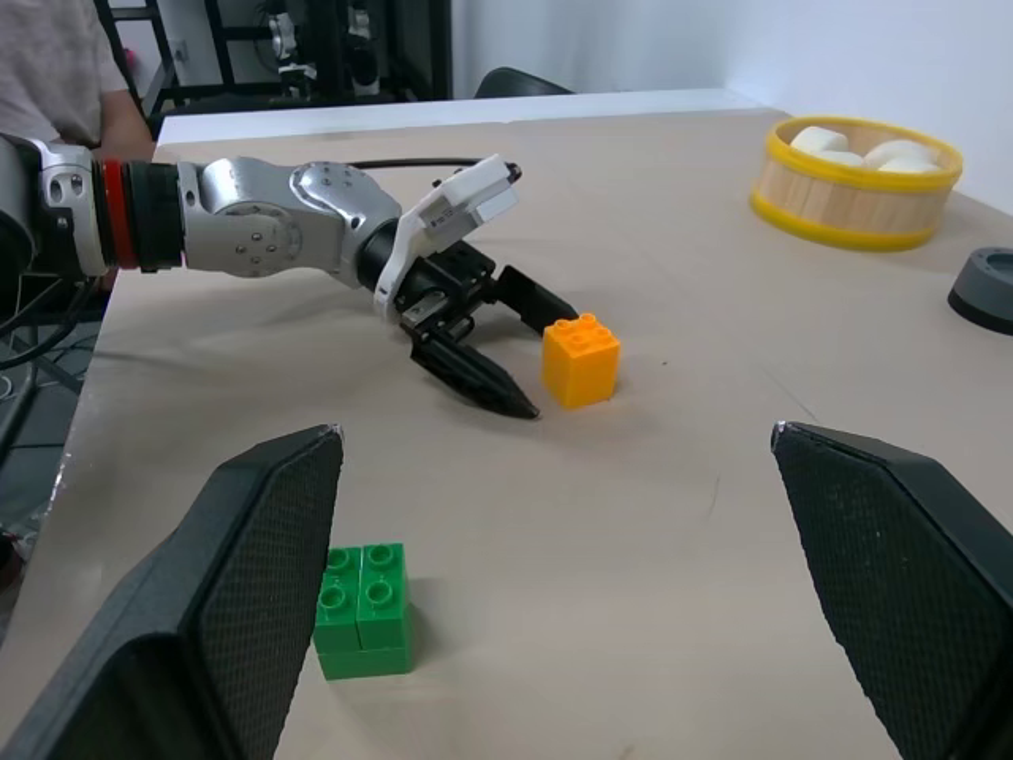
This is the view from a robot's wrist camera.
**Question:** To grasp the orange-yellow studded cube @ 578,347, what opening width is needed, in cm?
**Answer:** 4.0 centimetres

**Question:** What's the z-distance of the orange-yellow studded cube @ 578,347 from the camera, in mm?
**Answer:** 325 millimetres

